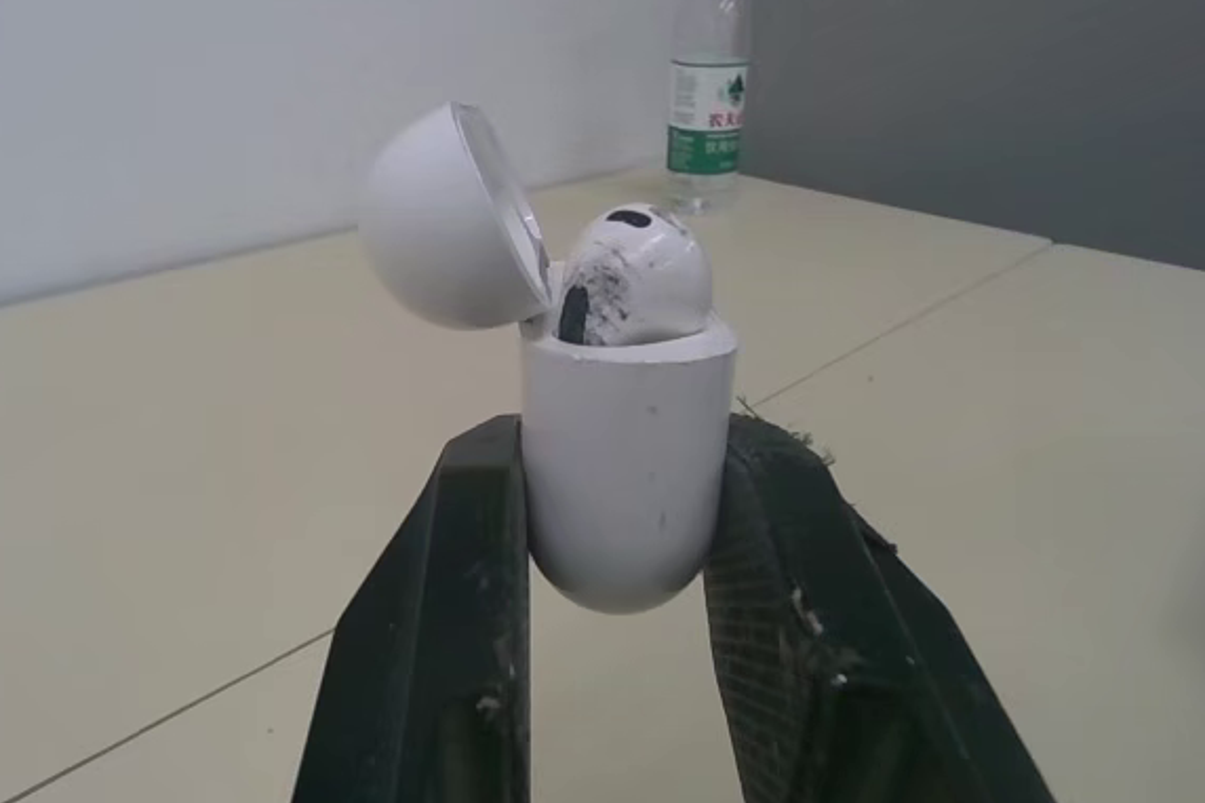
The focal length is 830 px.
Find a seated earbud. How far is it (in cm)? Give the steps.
Pixel: (630, 272)
Edge pixels: (563, 275), (710, 275)
Size in pixels = 710 − 563 = 147 px
Real size ≈ 1.4 cm
Depth = focal length × real size ÷ size in pixels = 830 × 1.4 ÷ 147 = 7.9 cm
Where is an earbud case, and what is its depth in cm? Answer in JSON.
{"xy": [626, 464], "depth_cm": 7.5}
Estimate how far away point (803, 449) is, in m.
0.080
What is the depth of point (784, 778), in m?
0.066
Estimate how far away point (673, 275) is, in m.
0.075
